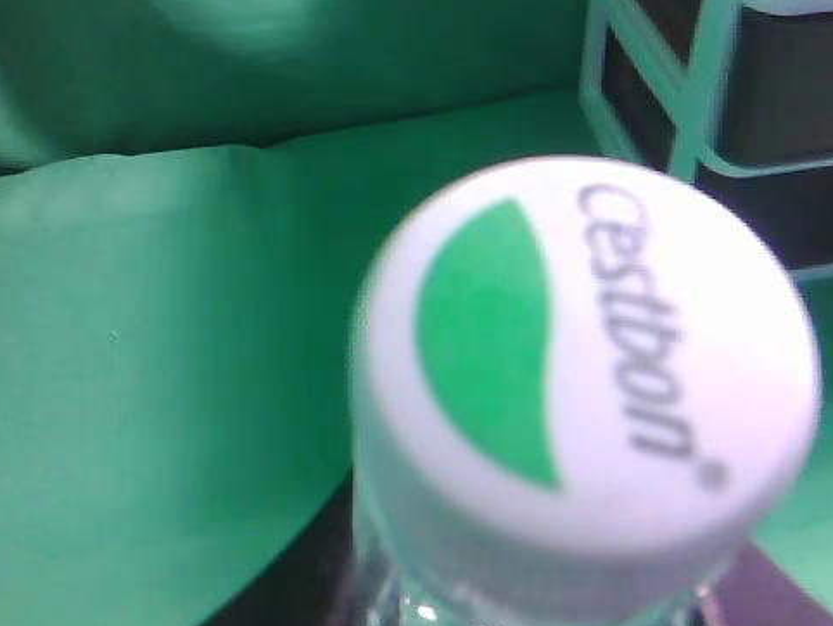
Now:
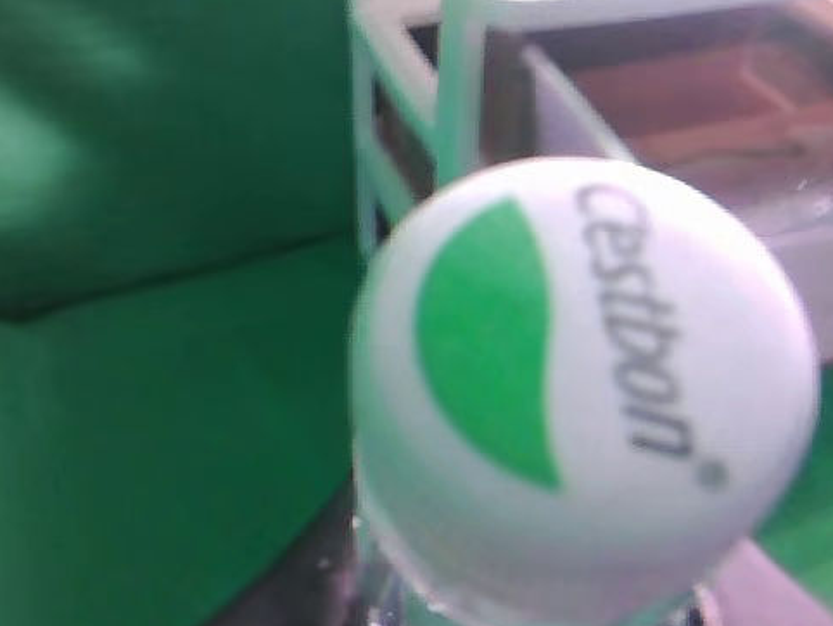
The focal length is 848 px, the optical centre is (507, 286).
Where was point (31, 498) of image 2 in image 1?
[276, 302]
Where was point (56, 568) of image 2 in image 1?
[300, 364]
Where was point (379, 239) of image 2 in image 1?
[603, 88]
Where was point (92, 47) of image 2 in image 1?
out of view
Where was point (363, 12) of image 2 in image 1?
out of view
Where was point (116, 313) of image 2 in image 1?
[346, 148]
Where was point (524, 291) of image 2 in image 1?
moved
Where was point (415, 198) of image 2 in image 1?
[661, 33]
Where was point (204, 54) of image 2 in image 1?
out of view
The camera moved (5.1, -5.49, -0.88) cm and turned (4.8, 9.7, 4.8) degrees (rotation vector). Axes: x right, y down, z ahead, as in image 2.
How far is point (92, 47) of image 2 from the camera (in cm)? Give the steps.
Match in image 1: out of view, so can't triangulate
Depth ≈ 52.3 cm
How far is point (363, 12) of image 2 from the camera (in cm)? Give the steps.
Match in image 1: out of view, so can't triangulate
Depth ≈ 53.8 cm
